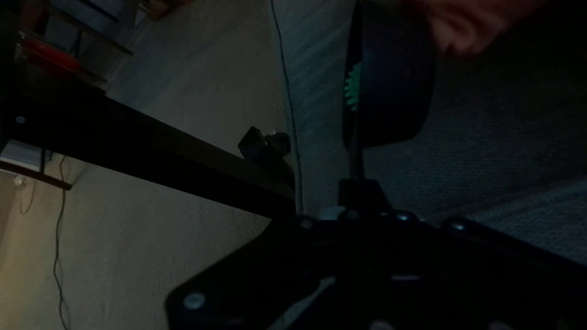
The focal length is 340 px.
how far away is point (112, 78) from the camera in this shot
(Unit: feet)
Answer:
6.8
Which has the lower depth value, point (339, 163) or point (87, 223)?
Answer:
point (339, 163)
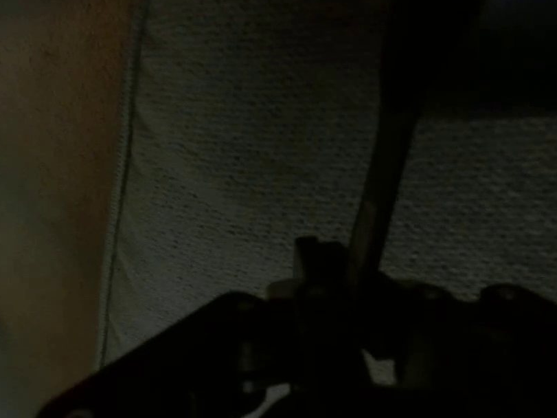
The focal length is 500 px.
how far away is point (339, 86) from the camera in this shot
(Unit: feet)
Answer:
0.6
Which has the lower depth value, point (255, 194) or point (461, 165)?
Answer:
point (461, 165)
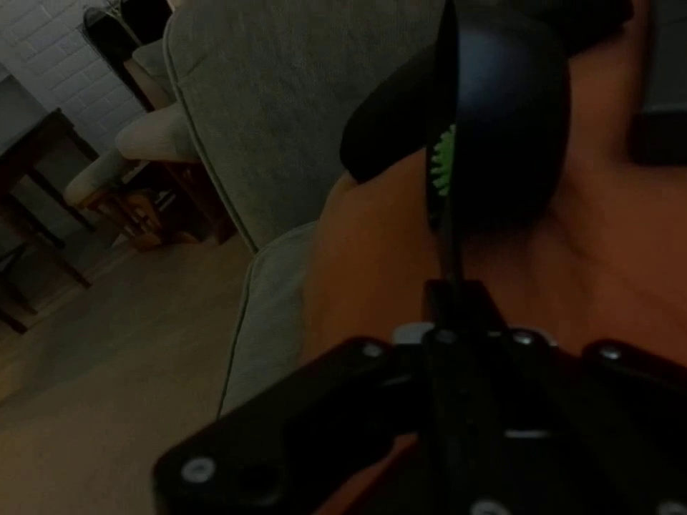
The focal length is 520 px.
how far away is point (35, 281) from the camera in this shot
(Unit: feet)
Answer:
8.1
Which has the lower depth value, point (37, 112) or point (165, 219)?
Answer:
point (165, 219)
